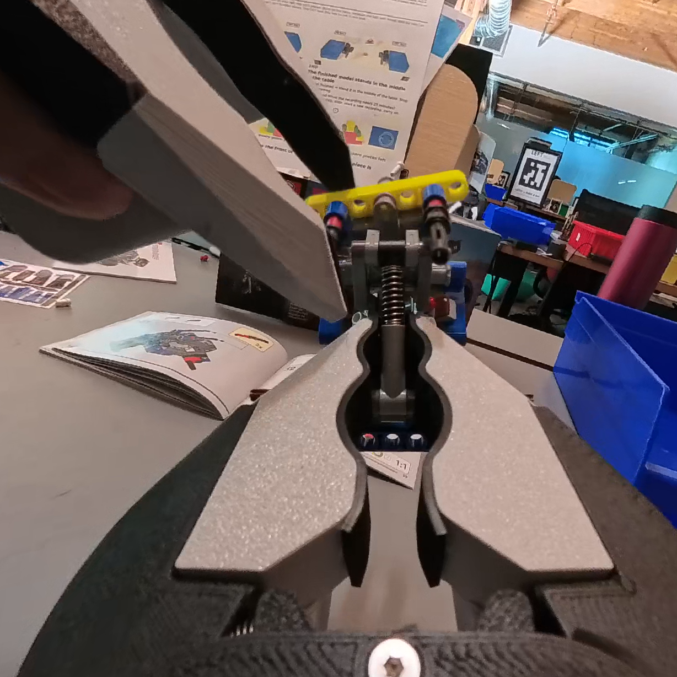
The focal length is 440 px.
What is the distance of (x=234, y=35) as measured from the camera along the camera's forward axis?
12.8cm

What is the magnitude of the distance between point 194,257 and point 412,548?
1.567 ft

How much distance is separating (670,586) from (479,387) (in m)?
0.049

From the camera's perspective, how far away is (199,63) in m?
0.135

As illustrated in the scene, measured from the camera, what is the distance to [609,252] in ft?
5.225

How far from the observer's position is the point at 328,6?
0.569 meters

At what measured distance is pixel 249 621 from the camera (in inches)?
2.40

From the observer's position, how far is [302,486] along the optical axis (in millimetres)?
76

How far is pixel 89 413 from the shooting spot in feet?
0.922

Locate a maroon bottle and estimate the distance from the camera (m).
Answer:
(644, 254), 0.506 m

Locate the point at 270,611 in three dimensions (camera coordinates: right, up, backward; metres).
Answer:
(-0.008, -0.036, -0.058)

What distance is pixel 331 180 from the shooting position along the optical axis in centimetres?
15.8

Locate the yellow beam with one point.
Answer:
(379,197)

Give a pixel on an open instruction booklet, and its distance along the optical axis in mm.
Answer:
[152,358], 322 mm

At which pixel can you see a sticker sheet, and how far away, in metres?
(9, 283), 0.413 metres

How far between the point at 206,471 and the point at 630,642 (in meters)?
0.069

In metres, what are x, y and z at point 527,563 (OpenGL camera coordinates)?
(0.028, -0.033, -0.060)
